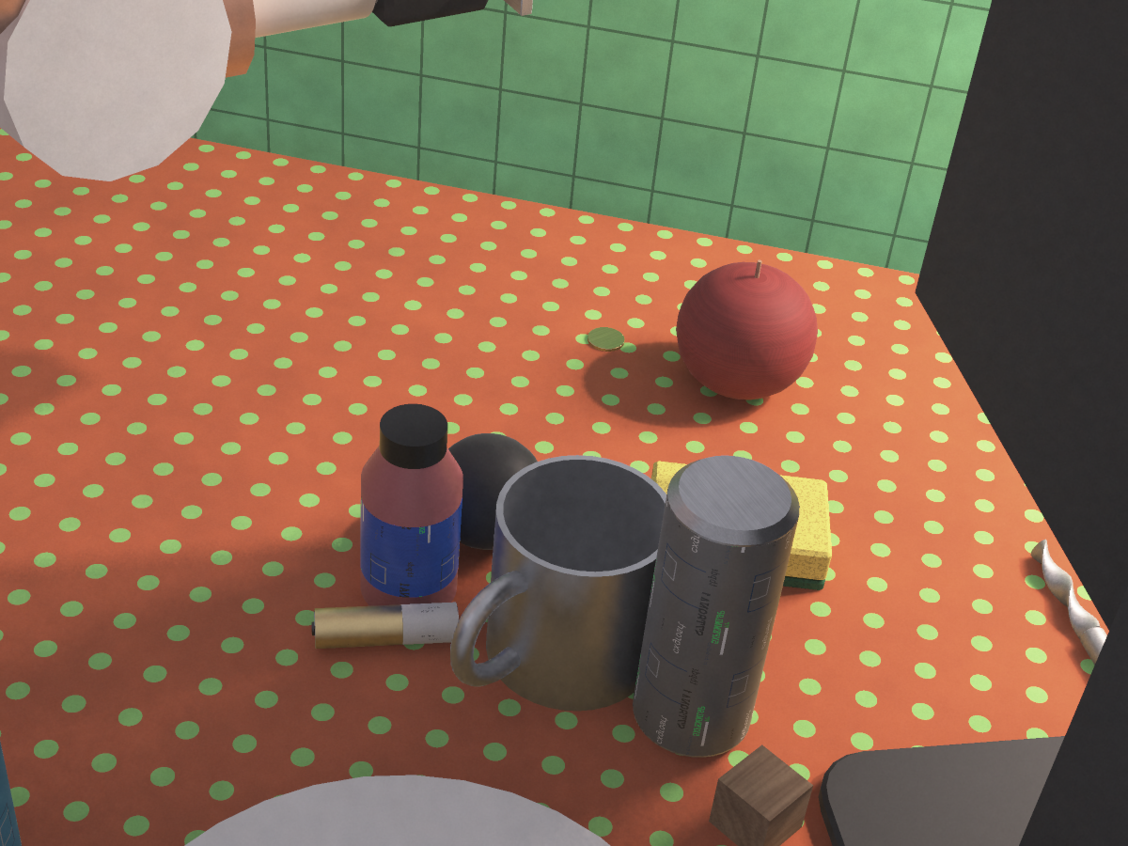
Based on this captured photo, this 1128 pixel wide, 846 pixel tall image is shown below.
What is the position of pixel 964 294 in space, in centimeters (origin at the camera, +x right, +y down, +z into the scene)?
(17.8, -5.7, 71.6)

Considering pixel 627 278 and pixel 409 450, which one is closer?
pixel 409 450

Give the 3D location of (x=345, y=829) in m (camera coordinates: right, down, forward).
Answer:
(-0.087, 0.162, 0.644)

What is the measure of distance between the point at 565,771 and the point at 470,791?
0.05 metres

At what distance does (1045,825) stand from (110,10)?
1.504ft

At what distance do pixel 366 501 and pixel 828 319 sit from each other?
37.1 centimetres

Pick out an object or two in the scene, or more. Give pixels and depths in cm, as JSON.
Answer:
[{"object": "can", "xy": [712, 603], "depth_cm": 64.2}, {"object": "battery", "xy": [384, 625], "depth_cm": 73.0}]

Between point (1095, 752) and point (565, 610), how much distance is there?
0.22m

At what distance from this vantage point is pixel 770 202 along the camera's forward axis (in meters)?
1.12

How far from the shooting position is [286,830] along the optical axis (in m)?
0.64

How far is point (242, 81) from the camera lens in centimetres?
115.3

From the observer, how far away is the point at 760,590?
0.64m

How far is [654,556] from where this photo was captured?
68.2 centimetres

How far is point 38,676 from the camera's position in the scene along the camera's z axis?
0.71m

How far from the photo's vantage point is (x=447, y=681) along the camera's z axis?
0.73 meters

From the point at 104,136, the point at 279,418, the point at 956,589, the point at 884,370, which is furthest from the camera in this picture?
the point at 884,370

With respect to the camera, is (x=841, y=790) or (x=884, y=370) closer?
(x=841, y=790)

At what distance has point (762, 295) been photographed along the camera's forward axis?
0.87 metres
